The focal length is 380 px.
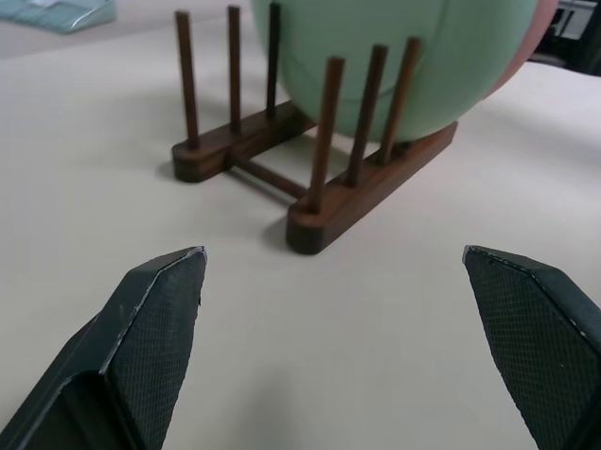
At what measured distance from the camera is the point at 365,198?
0.723ft

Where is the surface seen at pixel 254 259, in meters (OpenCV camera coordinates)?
(-0.024, 0.018, 0.190)

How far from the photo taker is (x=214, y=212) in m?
0.216

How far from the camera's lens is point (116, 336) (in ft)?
0.198

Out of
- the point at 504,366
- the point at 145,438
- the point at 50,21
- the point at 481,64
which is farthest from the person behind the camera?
the point at 50,21

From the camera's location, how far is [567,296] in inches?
2.68

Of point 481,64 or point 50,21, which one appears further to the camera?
point 50,21

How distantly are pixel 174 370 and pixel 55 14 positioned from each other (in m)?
0.543

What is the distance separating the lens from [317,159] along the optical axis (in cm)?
18.7

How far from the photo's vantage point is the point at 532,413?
2.89 inches

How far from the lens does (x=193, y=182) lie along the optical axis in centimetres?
23.7

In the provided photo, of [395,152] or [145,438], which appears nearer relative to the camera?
[145,438]

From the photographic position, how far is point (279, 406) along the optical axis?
0.126 m

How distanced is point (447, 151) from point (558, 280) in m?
0.257

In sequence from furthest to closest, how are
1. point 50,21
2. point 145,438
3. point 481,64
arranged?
point 50,21 → point 481,64 → point 145,438

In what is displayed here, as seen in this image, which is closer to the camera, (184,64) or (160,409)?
(160,409)

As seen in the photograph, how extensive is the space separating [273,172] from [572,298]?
18.7cm

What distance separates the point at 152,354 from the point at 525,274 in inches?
2.96

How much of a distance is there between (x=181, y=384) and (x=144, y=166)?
193mm

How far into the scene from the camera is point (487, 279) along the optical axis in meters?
0.092

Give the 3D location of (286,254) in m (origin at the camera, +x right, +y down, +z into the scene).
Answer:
(-0.007, 0.016, 0.196)

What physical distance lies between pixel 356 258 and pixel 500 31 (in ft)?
0.448

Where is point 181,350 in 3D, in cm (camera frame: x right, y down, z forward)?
(-2.7, 2.8, 8.3)
